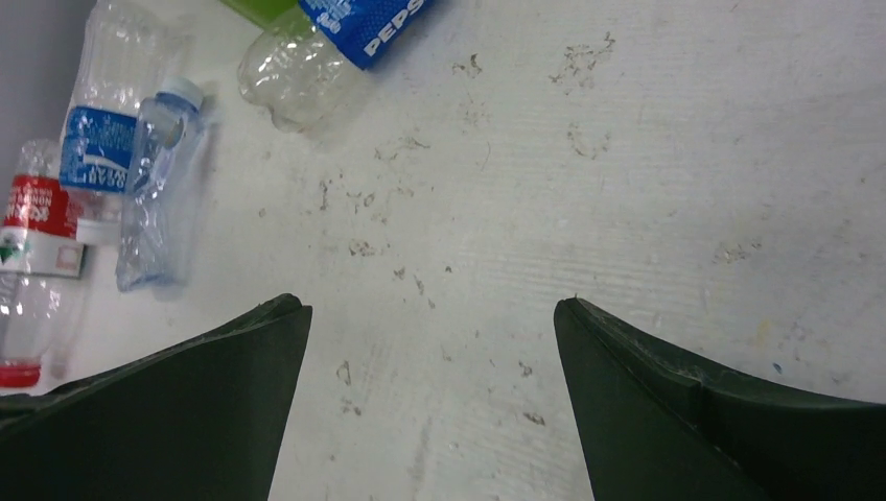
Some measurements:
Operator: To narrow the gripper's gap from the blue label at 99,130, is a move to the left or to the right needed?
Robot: left
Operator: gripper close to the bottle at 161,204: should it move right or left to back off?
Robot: right
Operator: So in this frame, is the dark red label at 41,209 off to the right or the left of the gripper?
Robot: left
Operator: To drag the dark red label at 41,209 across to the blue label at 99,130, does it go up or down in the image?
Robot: up
